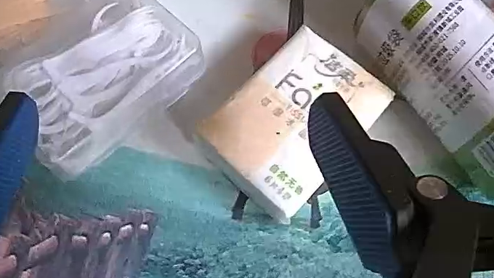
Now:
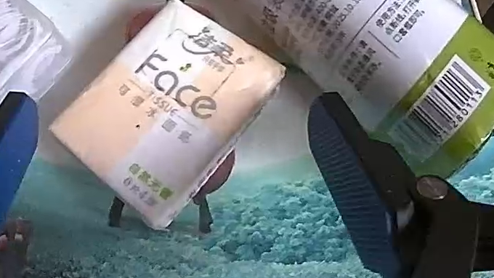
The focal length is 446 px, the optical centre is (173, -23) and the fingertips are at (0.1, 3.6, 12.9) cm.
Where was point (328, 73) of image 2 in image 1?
[430, 99]
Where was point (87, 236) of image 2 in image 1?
[211, 228]
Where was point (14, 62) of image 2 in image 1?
[158, 69]
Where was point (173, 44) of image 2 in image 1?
[307, 65]
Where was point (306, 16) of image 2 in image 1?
[421, 53]
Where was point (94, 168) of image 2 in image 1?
[239, 167]
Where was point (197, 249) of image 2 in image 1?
[307, 242]
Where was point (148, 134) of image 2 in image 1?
[286, 140]
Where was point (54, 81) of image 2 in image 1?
[187, 89]
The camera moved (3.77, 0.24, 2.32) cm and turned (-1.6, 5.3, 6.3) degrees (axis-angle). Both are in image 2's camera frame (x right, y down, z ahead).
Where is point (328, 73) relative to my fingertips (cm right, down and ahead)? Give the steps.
Match in image 1: (430, 99)
Lens distortion: too large to triangulate
Depth ≈ 12.1 cm
Right of the camera ≈ 4.5 cm
Down from the camera ≈ 2.8 cm
Offset = (right, down, depth) − fingertips = (4.5, 2.8, 12.1) − (0.1, 3.6, 12.9) = (4.4, -0.8, -0.8) cm
Would closing now pinch that exact spot? maybe
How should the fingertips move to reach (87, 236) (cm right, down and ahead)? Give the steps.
Match in image 1: (211, 228)
Lens distortion: too large to triangulate
Depth ≈ 12.4 cm
Right of the camera ≈ -2.8 cm
Down from the camera ≈ 8.3 cm
Offset = (right, down, depth) − fingertips = (-2.8, 8.3, 12.4) − (0.1, 3.6, 12.9) = (-2.9, 4.7, -0.5) cm
Would closing now pinch that exact spot? no
